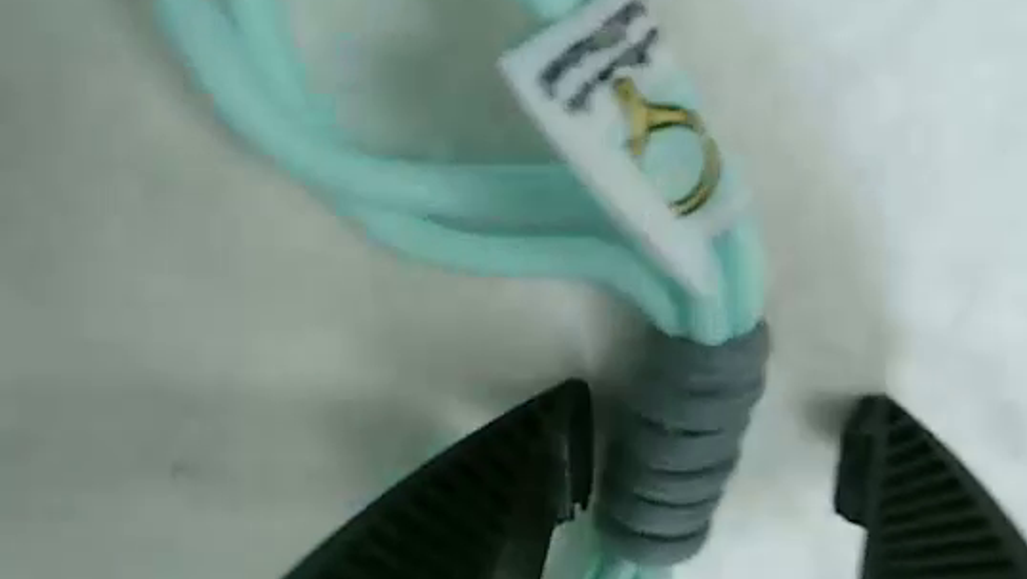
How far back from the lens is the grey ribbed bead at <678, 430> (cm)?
12.6 cm

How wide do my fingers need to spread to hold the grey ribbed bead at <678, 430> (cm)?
2.0 cm

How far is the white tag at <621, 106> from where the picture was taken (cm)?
10.0 cm

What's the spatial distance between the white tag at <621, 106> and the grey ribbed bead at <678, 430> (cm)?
5.0 cm

